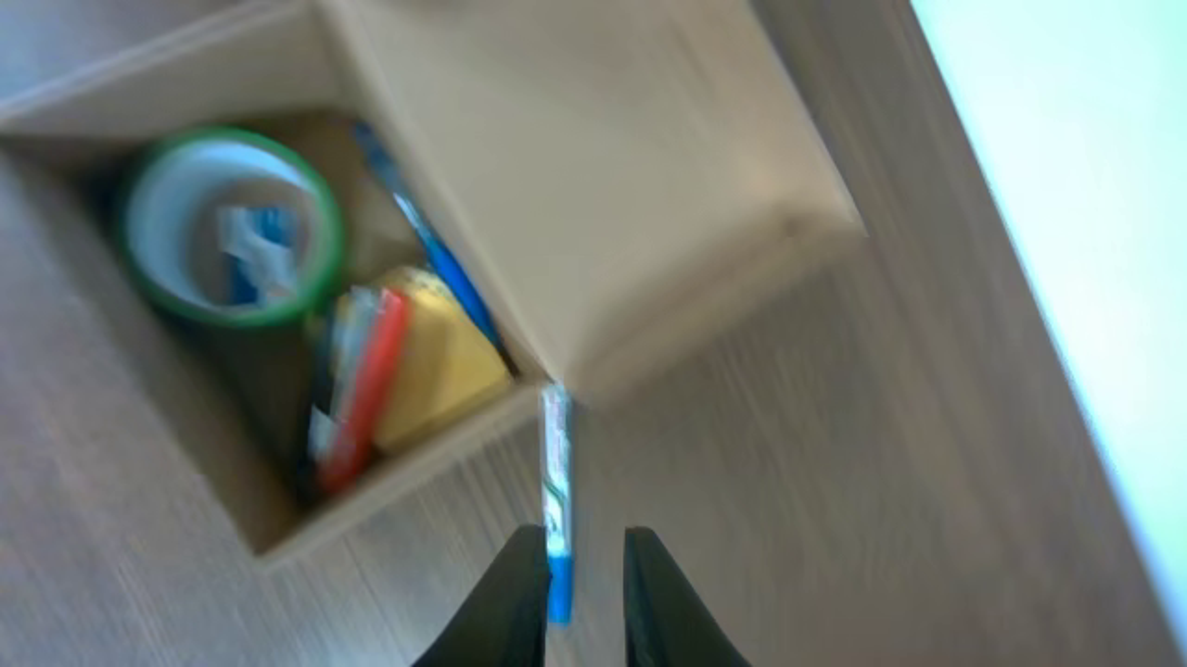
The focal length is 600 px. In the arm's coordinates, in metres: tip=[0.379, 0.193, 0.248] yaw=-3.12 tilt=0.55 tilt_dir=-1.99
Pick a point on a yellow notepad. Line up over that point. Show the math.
Yellow notepad: pixel (451, 377)
Where the gripper would land: (490, 440)
Offset right in the image ~ -0.013 m
Offset up in the image ~ 0.024 m
Image right, in the arm's axes = (cos(yaw), sin(yaw)) = (cos(-3.12), sin(-3.12)) = (-1.000, -0.022)
Image up, in the arm's axes = (-sin(yaw), cos(yaw)) = (0.022, -1.000)
Move = offset right * image right + offset up * image up = -0.013 * (-1.000, -0.022) + 0.024 * (0.022, -1.000) = (0.014, -0.024) m
Target = tip + move = (0.379, 0.193) + (0.014, -0.024) = (0.393, 0.169) m
Distance to move = sqrt(0.014**2 + (-0.024)**2) = 0.028 m
Lined up to begin with (within 0.02 m)? 0.028 >= 0.02, so no
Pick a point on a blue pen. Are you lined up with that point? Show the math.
Blue pen: pixel (442, 262)
Where the gripper would land: (490, 440)
Offset right in the image ~ -0.020 m
Offset up in the image ~ 0.085 m
Image right, in the arm's axes = (cos(yaw), sin(yaw)) = (cos(-3.12), sin(-3.12)) = (-1.000, -0.022)
Image up, in the arm's axes = (-sin(yaw), cos(yaw)) = (0.022, -1.000)
Move = offset right * image right + offset up * image up = -0.020 * (-1.000, -0.022) + 0.085 * (0.022, -1.000) = (0.022, -0.085) m
Target = tip + move = (0.379, 0.193) + (0.022, -0.085) = (0.401, 0.108) m
Distance to move = sqrt(0.022**2 + (-0.085)**2) = 0.088 m
Lined up (within 0.02 m)? 0.088 >= 0.02, so no
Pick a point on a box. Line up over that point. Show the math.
Box: pixel (596, 128)
Where the gripper would land: (490, 440)
Offset right in the image ~ 0.043 m
Offset up in the image ~ 0.134 m
Image right, in the arm's axes = (cos(yaw), sin(yaw)) = (cos(-3.12), sin(-3.12)) = (-1.000, -0.022)
Image up, in the arm's axes = (-sin(yaw), cos(yaw)) = (0.022, -1.000)
Move = offset right * image right + offset up * image up = 0.043 * (-1.000, -0.022) + 0.134 * (0.022, -1.000) = (-0.040, -0.135) m
Target = tip + move = (0.379, 0.193) + (-0.040, -0.135) = (0.339, 0.058) m
Distance to move = sqrt((-0.040)**2 + (-0.135)**2) = 0.141 m
Lined up to begin with (within 0.02 m)? 0.141 >= 0.02, so no
